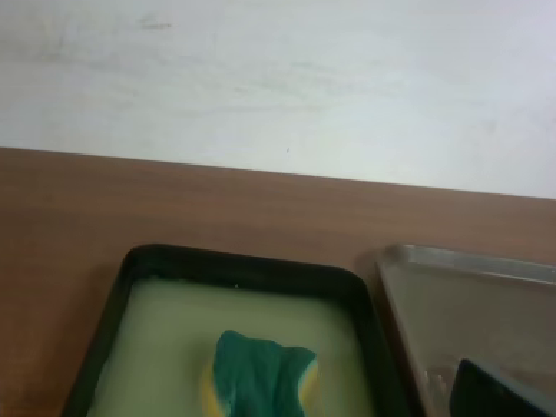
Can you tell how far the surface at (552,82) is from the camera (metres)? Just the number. 0.649
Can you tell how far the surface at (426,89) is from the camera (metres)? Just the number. 0.626
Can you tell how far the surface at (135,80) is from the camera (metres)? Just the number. 0.565
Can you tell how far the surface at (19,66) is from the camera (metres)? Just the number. 0.535
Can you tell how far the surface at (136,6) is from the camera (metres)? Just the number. 0.528
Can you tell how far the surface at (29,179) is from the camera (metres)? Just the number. 0.508
